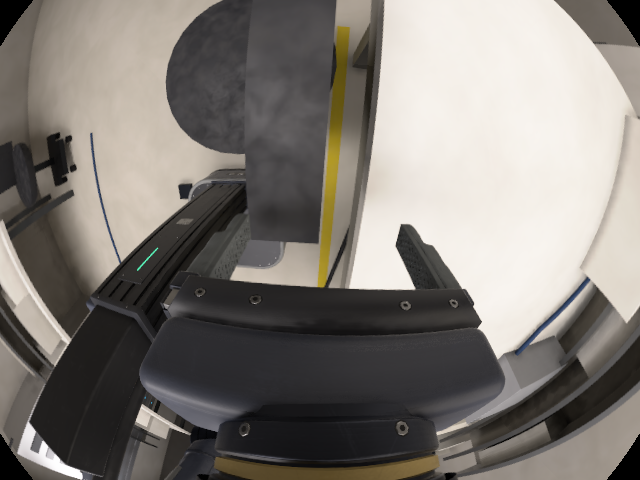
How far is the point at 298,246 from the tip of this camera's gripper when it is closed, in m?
1.20

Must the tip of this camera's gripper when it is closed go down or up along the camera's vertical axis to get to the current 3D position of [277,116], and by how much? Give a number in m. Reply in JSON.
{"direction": "up", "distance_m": 0.080}

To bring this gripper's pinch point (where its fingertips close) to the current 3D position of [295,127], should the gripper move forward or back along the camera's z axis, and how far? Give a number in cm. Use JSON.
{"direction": "back", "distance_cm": 1.9}

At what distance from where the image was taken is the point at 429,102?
0.766 ft

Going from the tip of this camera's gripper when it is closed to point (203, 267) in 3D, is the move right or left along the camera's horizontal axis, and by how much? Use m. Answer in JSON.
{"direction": "left", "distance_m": 0.061}

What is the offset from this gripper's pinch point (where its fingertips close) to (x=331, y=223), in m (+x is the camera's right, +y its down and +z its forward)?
(0.062, -0.086, 1.110)

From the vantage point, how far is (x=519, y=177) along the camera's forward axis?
0.897ft

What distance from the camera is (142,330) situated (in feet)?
1.01

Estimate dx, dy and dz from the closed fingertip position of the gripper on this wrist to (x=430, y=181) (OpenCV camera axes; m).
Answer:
(0.156, -0.077, 0.127)

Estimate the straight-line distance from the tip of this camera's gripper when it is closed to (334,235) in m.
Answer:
1.16

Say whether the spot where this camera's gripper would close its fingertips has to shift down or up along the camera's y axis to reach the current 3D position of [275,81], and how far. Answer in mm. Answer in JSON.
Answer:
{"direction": "up", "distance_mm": 102}

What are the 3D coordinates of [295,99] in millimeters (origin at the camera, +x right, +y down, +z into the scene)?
(-17, -97, 134)

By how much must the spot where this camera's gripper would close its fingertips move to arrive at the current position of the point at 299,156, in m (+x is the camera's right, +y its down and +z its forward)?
(-0.019, -0.053, -0.008)

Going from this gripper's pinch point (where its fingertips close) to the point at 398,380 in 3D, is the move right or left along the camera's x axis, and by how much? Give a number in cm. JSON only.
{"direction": "right", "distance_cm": 1.6}

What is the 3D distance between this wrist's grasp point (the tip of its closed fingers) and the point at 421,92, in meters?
0.23

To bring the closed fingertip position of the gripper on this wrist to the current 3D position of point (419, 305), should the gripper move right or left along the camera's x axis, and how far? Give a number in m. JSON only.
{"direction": "right", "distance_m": 0.031}

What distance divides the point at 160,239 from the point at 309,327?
0.59 metres

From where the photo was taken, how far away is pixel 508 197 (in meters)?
0.29

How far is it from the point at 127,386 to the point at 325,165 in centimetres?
114.3

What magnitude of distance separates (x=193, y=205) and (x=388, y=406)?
790 millimetres
